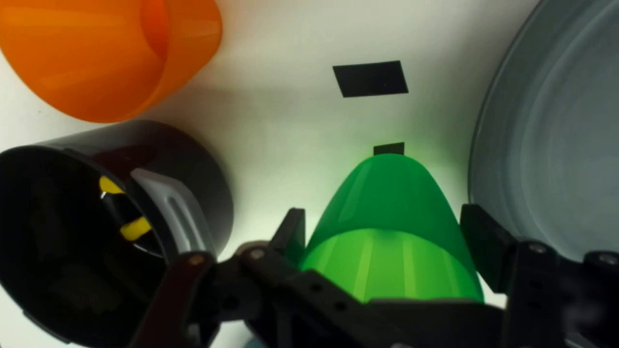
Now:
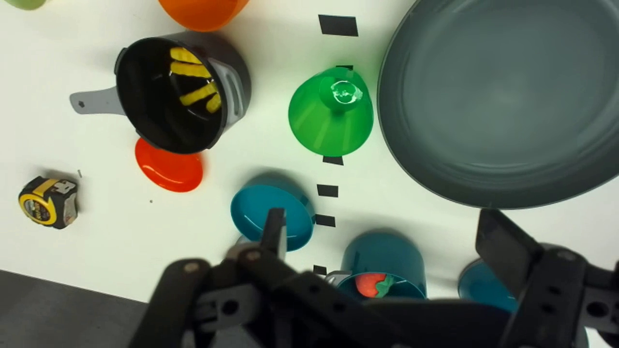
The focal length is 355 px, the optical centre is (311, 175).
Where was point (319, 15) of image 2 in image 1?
[335, 67]
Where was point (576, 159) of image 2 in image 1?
out of view
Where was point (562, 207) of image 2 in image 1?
out of view
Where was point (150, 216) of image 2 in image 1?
out of view
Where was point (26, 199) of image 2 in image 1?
out of view
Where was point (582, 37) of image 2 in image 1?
out of view
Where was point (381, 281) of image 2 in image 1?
out of view
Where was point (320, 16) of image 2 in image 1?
[336, 69]
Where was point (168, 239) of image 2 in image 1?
out of view
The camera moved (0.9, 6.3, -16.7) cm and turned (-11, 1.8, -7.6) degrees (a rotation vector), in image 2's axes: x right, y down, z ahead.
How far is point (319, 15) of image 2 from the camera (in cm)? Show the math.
Match in image 1: (335, 67)
Lens distortion: small
With the camera's turn undone = (335, 67) rotated by (11, -1.8, 7.6) degrees = (345, -9)
Parallax in x = 345 − 319 = 26 px
Pixels from centre = 345 − 311 = 34 px
Depth = (focal length × move right − pixels from centre × move ahead) / parallax = (355 × 0.9 − 34 × (-16.7)) / 26 = (319.5 − (-567.8)) / 26 = 887.3 / 26 = 34.1 cm
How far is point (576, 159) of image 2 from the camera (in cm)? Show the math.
Match in image 1: out of view, so can't triangulate
Estimated depth ≈ 35.4 cm
